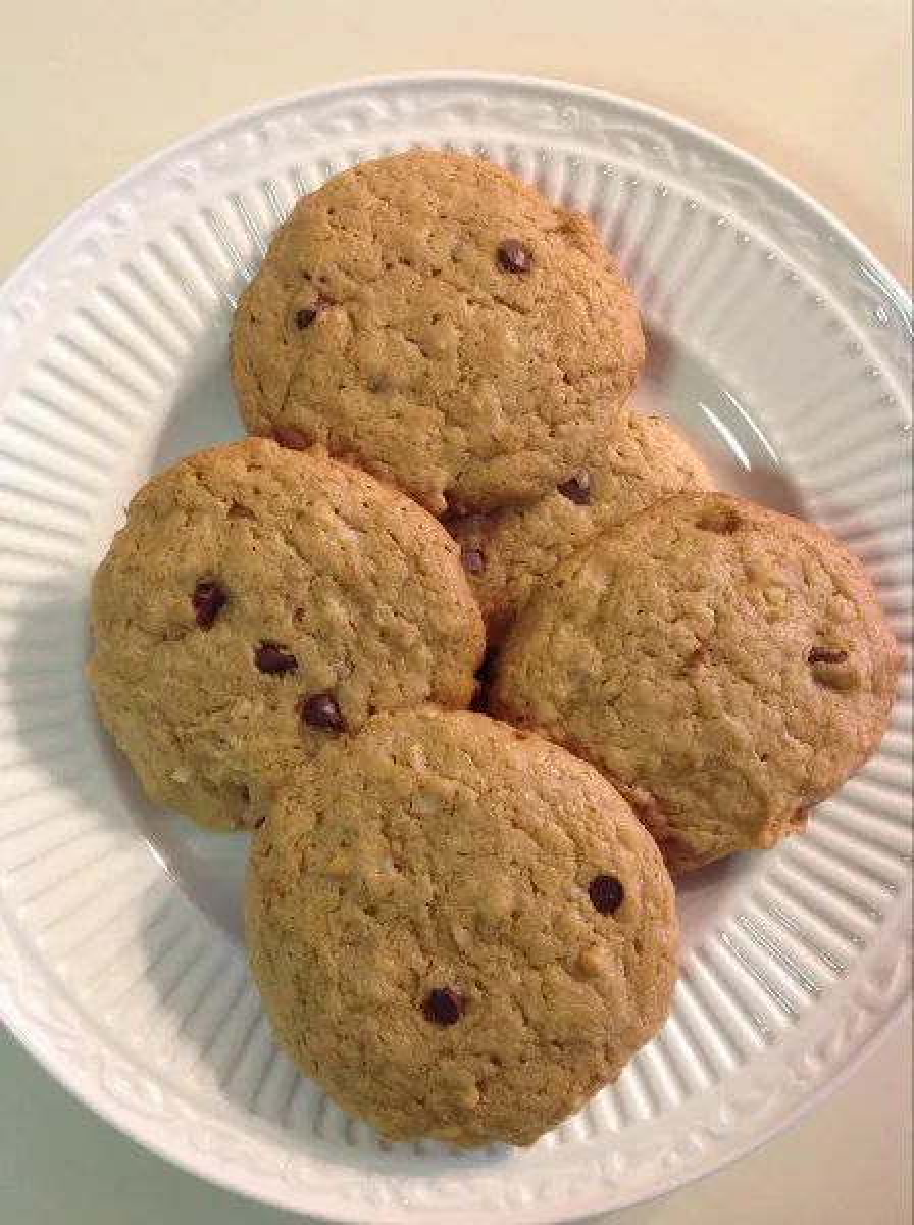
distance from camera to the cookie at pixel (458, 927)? 253 mm
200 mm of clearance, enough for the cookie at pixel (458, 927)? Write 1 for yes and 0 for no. 1
